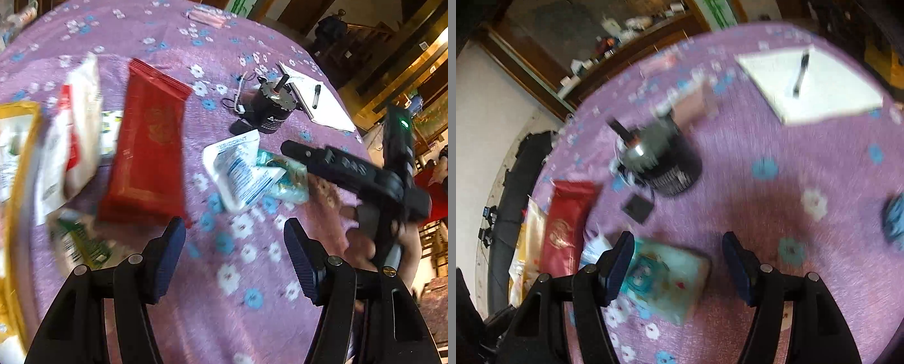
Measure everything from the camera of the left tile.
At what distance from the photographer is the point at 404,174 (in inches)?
4.67

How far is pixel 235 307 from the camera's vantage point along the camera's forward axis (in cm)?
15.2

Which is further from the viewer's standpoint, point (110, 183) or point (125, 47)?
point (125, 47)

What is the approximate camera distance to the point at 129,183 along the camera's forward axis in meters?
0.131

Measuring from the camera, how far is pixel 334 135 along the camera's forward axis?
0.350m

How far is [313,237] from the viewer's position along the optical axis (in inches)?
8.62

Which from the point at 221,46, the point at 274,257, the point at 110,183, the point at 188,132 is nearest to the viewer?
the point at 110,183

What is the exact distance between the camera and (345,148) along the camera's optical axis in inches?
13.52

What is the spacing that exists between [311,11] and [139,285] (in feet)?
14.976

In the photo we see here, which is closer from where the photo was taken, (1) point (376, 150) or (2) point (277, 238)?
(2) point (277, 238)

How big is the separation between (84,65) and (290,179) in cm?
24.3

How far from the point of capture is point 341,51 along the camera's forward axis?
6.761ft

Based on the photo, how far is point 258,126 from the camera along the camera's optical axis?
0.257 m

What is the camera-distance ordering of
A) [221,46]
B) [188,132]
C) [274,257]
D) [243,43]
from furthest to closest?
[243,43], [221,46], [188,132], [274,257]

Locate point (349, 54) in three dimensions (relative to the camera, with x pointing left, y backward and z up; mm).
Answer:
(-1871, -2080, 1899)

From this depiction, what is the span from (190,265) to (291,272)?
0.348ft

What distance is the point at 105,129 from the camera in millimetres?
154

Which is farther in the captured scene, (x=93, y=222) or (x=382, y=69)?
(x=382, y=69)

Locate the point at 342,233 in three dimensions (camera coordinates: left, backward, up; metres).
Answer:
(-0.167, -0.240, -0.076)

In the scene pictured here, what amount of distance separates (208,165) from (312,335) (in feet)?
0.741

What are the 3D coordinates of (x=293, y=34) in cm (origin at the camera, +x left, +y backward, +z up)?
(-128.7, -285.5, 282.8)

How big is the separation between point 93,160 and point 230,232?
133 mm

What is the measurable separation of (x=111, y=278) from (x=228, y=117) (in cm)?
22.8
